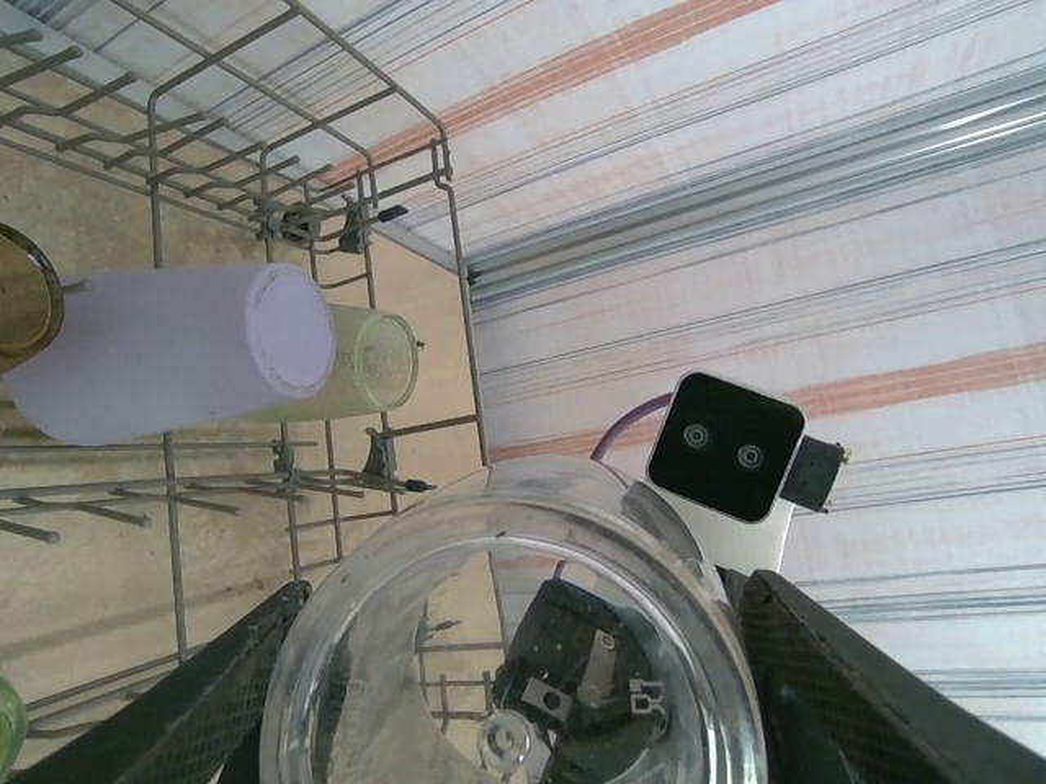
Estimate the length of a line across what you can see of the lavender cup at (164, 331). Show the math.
Real size ≈ 7.2 cm
Opposite edges: (151, 269), (185, 427)
Apparent size = √((185 - 151)² + (427 - 269)²) = 162 px
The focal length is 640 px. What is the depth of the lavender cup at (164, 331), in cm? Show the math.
Distance from the camera = focal length · real size / apparent size = 640 · 7.2 / 162 = 28.4 cm
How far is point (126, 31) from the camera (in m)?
0.42
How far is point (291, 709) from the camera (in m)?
0.08
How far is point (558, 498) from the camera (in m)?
0.09
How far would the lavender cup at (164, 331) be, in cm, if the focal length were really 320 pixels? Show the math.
Distance from the camera = focal length · real size / apparent size = 320 · 7.2 / 162 = 14.2 cm
